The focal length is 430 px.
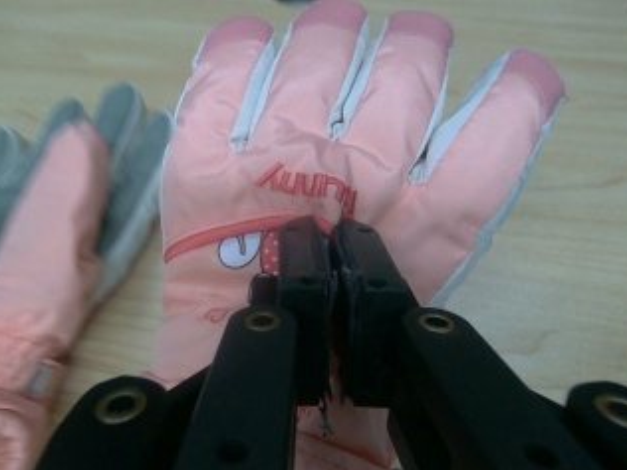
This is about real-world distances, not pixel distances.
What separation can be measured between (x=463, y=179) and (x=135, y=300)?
0.523ft

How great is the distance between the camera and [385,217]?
0.439 ft

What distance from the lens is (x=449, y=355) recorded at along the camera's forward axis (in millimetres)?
65

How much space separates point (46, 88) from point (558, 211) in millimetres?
329

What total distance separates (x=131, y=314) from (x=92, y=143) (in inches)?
3.25

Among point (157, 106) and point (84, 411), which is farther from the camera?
point (157, 106)

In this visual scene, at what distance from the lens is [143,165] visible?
21.5cm

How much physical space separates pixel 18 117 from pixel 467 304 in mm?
292

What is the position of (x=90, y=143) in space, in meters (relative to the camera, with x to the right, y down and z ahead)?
(-0.102, -0.042, 0.189)

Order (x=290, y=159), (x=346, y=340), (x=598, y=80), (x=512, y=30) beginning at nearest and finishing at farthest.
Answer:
(x=346, y=340) → (x=290, y=159) → (x=598, y=80) → (x=512, y=30)

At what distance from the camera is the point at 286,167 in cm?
12.5

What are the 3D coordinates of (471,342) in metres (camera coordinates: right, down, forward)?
(0.024, 0.017, 0.069)

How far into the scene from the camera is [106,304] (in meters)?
0.205

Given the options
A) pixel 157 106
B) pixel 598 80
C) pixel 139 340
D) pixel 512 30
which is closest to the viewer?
pixel 139 340

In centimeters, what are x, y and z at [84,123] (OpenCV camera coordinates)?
(-10.7, -5.2, 19.3)

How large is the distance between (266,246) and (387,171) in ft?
0.148

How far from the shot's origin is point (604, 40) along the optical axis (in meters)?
0.316

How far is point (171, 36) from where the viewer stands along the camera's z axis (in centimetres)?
31.0

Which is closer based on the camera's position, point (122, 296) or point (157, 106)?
point (122, 296)

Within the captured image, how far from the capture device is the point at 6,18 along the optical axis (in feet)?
1.046

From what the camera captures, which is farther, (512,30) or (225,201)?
(512,30)

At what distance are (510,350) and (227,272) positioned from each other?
0.147 m

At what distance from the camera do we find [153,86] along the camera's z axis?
0.283 meters
